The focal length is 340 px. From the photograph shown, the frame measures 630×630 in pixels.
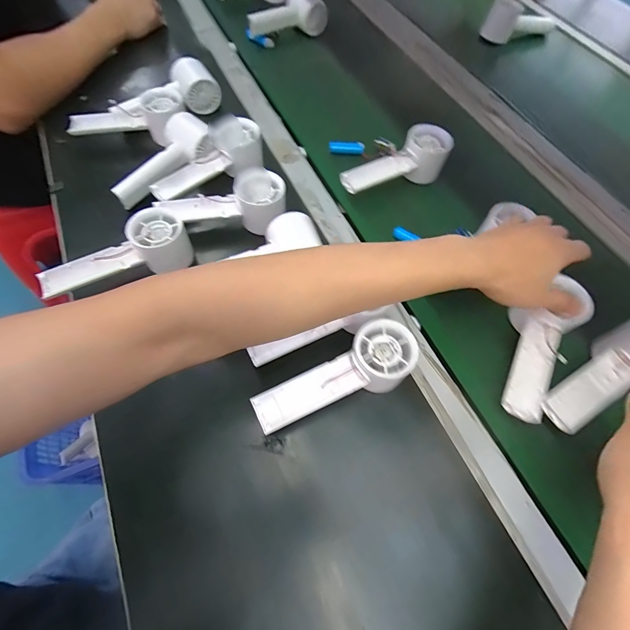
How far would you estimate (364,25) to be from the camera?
71.8 cm

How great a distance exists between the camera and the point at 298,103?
0.77 m

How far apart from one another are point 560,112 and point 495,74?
0.27 meters

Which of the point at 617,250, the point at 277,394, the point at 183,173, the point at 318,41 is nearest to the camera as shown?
the point at 277,394

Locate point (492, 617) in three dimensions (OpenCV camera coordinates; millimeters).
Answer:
(161, 274, 310)

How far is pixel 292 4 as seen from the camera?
0.63 meters

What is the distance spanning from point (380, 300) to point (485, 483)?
0.676 ft

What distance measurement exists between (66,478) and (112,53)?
0.84 metres

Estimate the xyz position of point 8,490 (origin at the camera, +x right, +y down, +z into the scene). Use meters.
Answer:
(-0.605, 0.347, 0.677)

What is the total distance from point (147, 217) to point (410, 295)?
0.977 ft

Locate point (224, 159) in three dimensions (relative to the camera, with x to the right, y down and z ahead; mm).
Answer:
(-120, -206, 454)

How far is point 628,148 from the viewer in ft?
3.15

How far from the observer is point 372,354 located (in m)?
0.32

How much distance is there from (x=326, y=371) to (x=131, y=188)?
0.34 meters

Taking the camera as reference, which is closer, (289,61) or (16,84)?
(16,84)

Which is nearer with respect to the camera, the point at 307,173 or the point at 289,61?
the point at 307,173

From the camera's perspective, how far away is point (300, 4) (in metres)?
0.64

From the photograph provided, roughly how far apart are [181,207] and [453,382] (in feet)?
1.24

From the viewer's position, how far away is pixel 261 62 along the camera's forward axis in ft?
2.20

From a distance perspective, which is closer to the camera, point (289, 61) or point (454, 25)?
point (289, 61)

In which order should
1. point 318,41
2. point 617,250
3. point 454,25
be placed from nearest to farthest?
point 617,250 → point 318,41 → point 454,25

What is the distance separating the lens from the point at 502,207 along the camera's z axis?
41.3cm

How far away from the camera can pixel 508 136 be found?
1.762 feet
